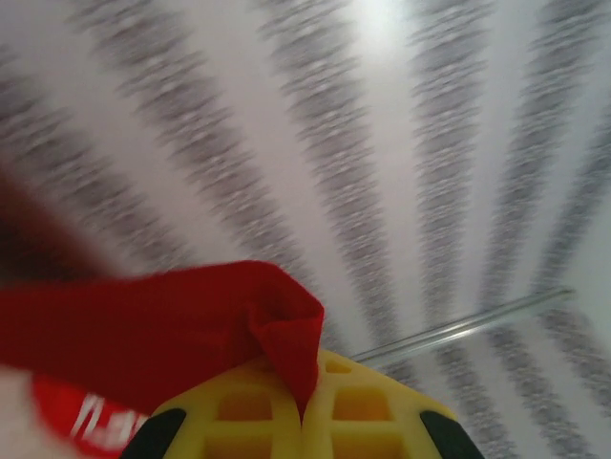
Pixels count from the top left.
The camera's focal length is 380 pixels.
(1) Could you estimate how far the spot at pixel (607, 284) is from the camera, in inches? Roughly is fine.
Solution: 32
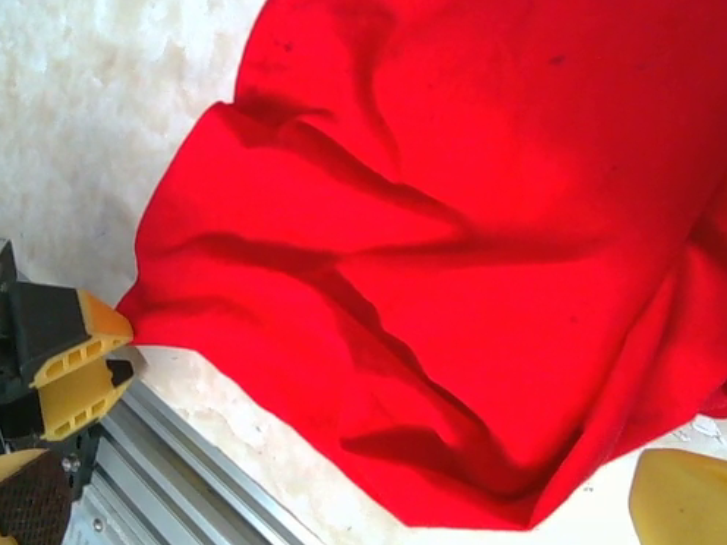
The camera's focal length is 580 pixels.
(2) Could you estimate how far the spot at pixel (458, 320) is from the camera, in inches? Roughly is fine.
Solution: 8
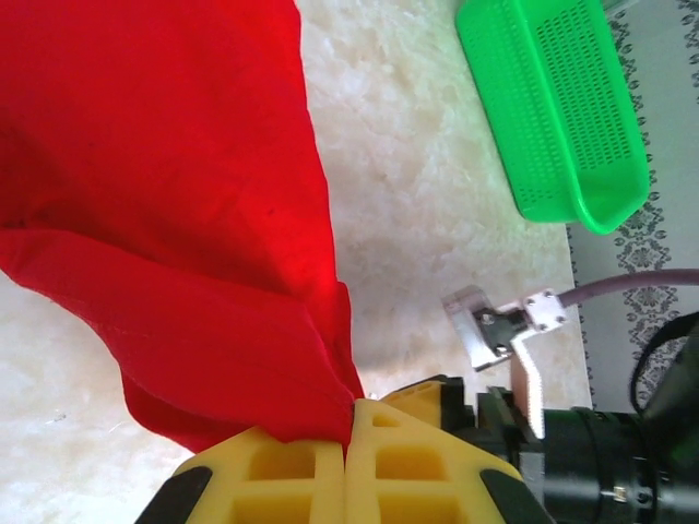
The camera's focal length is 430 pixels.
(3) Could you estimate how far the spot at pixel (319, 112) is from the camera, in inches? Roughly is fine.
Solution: 16
